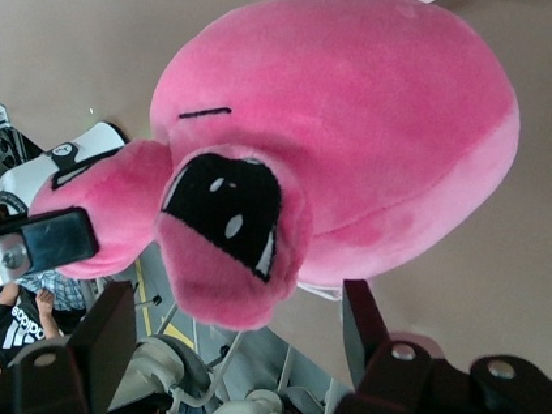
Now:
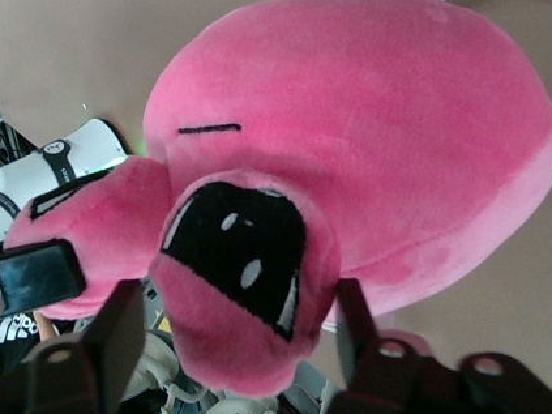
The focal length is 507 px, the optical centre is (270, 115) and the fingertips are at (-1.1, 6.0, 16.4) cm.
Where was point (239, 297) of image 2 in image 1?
[224, 244]
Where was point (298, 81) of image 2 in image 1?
[280, 70]
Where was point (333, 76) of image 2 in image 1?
[310, 65]
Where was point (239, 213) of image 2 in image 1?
[225, 178]
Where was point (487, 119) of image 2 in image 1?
[445, 100]
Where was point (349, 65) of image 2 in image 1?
[324, 55]
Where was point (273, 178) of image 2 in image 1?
[255, 150]
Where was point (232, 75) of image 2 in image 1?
[225, 66]
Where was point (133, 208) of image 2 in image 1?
[140, 181]
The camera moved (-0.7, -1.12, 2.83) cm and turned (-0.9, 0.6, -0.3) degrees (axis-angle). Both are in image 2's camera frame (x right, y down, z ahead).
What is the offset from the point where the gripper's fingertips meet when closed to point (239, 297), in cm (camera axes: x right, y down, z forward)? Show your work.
Match in image 1: (224, 244)
Lens distortion: small
Without the rotation = (224, 244) rotated by (0.9, -0.6, 0.3) degrees = (218, 235)
Parallax in y = 235 - 297 = -62 px
Pixels from centre = 235 - 115 = 120 px
Depth = (focal length * move down - pixels from centre * move ahead) / parallax = (507 * (-1.12) - 120 * 2.83) / (-62) = (-567.84 - 339.6) / (-62) = -907.44 / (-62) = 14.6 cm
Right of the camera = (x - centre x) * depth / focal length = (239 - 270) * 14.6 / 507 = -0.9 cm
Down from the camera = (y - centre y) * depth / focal length = (297 - 115) * 14.6 / 507 = 5.2 cm
Offset = (right, down, depth) - fingertips = (-0.9, 5.2, 14.6) - (-1.1, 6.0, 16.4) = (0.2, -0.8, -1.8) cm
Between the fingers? yes
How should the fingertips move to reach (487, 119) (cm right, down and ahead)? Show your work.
Match in image 1: (445, 100)
Lens distortion: small
Without the rotation = (445, 100) rotated by (0.9, -0.6, 0.3) degrees = (439, 93)
Parallax in x = 439 - 487 = -48 px
Pixels from centre = 439 - 270 = 169 px
Depth = (focal length * move right - pixels from centre * move ahead) / parallax = (507 * (-0.7) - 169 * 2.83) / (-48) = (-354.9 - 478.27) / (-48) = -833.17 / (-48) = 17.4 cm
Right of the camera = (x - centre x) * depth / focal length = (487 - 270) * 17.4 / 507 = 7.4 cm
Down from the camera = (y - centre y) * depth / focal length = (119 - 115) * 17.4 / 507 = 0.1 cm
Offset = (right, down, depth) - fingertips = (7.4, 0.1, 17.4) - (-1.1, 6.0, 16.4) = (8.5, -5.9, 1.0) cm
Between the fingers? no
